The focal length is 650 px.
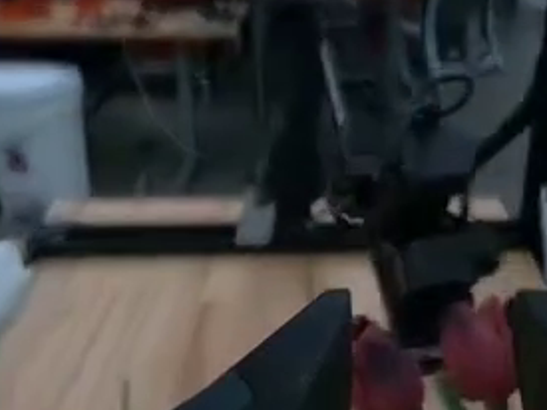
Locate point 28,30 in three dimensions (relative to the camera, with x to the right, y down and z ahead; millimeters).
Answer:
(-1008, -733, 2919)

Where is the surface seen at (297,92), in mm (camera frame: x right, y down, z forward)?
(31, -135, 780)

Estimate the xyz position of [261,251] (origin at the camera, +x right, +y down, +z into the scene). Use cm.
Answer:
(-1.4, 6.9, 97.0)

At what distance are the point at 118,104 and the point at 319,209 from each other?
9.942 feet

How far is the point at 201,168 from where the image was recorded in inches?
132.18

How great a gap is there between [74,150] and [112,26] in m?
0.554

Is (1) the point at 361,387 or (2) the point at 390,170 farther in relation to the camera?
(2) the point at 390,170

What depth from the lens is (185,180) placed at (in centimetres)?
324.1

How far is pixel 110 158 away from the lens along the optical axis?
11.423 ft

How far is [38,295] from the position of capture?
903 mm

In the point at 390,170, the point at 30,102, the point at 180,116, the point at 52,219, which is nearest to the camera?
the point at 390,170

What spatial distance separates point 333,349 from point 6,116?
9.342 feet

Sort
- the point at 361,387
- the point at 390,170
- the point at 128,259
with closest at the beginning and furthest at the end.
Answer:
1. the point at 361,387
2. the point at 390,170
3. the point at 128,259

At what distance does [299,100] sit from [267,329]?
0.929 ft

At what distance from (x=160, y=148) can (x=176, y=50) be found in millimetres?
557

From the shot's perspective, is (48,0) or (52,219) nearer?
(52,219)

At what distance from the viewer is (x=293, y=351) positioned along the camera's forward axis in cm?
8.1

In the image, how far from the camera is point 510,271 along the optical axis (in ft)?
2.935

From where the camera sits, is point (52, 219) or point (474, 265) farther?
point (52, 219)

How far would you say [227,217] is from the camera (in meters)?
1.060

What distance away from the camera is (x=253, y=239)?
3.190 feet

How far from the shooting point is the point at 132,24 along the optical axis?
2.954m

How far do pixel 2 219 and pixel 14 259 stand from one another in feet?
9.192
